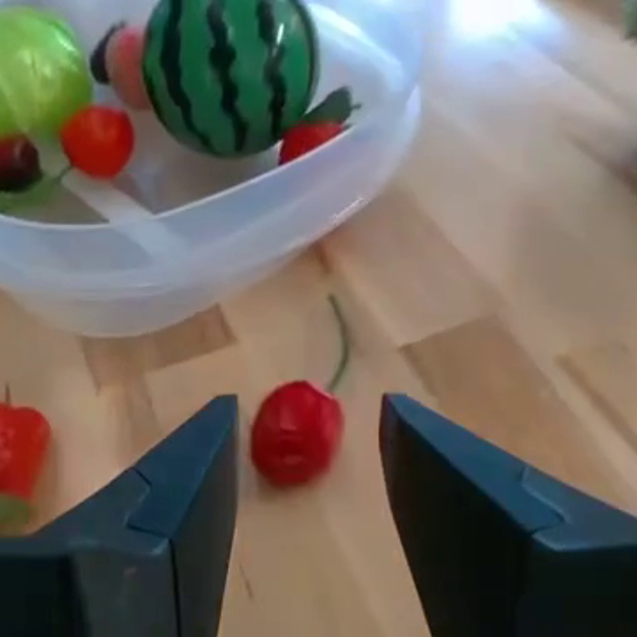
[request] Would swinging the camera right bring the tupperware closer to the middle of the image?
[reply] no
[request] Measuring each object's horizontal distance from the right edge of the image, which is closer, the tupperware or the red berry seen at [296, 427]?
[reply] the red berry
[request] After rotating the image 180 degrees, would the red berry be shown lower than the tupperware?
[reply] no
